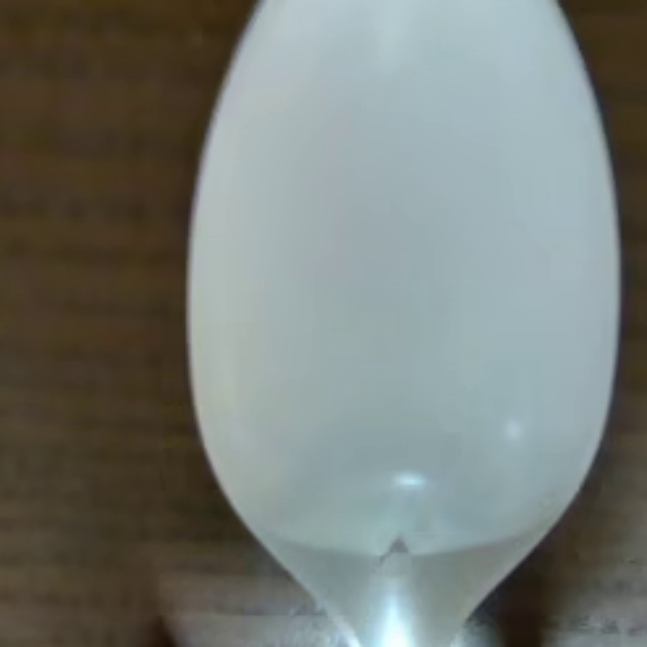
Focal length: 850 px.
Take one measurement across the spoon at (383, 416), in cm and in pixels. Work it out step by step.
Physical size ≈ 3.6 cm
Opposite edges: (200, 416), (603, 416)
Size in pixels = 603 - 200 = 403 px
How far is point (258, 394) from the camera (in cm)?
7.3
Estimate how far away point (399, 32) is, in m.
0.063
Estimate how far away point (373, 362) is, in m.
0.071
